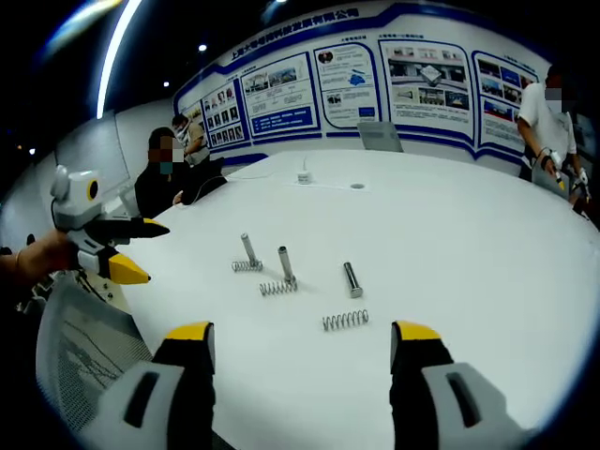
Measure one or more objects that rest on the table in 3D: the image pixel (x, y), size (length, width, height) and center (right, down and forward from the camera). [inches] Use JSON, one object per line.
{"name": "silver metal pin", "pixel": [289, 277], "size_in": [0.5, 0.5, 2.2], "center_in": [-0.7, 2.2, 10.4]}

